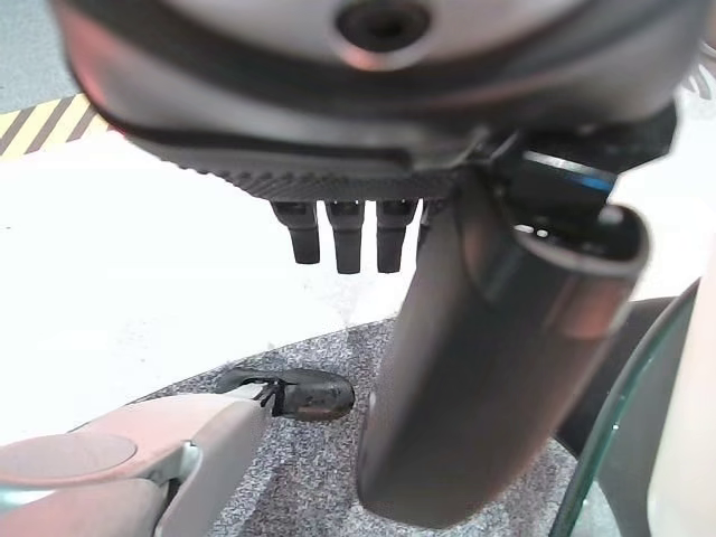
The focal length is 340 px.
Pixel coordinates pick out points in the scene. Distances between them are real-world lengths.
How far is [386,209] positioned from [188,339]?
48.7 cm

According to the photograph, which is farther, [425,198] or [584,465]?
[584,465]

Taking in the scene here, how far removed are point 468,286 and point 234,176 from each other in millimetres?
53

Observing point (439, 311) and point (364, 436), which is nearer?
point (439, 311)

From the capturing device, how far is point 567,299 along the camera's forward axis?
5.7 centimetres

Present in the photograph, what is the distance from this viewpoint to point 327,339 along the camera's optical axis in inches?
21.10

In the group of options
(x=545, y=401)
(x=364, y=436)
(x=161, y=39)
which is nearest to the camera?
(x=161, y=39)

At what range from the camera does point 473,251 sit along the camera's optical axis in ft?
0.202

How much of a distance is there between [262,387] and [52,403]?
314 millimetres

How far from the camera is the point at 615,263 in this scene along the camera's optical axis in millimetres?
58

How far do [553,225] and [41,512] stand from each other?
221mm

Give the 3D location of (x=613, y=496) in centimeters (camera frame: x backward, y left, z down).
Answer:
(-17.3, -12.4, 11.1)

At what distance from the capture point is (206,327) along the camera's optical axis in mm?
520

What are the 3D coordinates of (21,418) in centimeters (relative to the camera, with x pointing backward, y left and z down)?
(-46.1, 49.8, 19.2)

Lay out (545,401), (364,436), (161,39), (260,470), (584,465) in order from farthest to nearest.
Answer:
(260,470) → (584,465) → (364,436) → (545,401) → (161,39)

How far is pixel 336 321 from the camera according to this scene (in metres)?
0.547

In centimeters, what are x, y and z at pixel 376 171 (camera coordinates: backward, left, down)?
(-6.5, 0.0, -2.2)

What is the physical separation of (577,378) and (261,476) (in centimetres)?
53.4

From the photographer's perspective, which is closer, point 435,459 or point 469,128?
point 469,128

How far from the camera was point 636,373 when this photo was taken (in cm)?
18.9

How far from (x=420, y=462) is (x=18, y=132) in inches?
31.86

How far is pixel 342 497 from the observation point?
0.484 meters

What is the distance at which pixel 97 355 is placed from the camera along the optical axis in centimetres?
49.4
